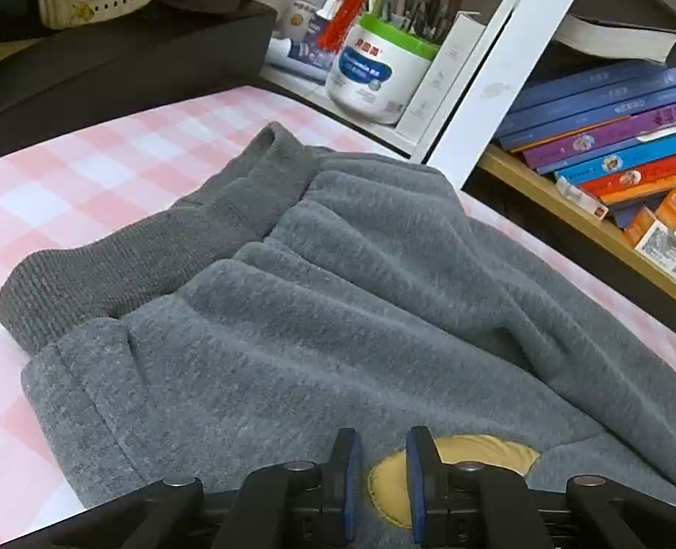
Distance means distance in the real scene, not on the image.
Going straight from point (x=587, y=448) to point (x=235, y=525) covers 0.17m.
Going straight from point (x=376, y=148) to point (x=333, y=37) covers 0.12m.
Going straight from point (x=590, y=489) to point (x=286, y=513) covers 0.05m.
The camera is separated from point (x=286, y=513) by 0.09m.
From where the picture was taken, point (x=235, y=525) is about 0.08m away.
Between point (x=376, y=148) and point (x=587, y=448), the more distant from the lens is point (x=376, y=148).
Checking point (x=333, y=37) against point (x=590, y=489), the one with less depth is point (x=590, y=489).
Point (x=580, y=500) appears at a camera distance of 0.08m.
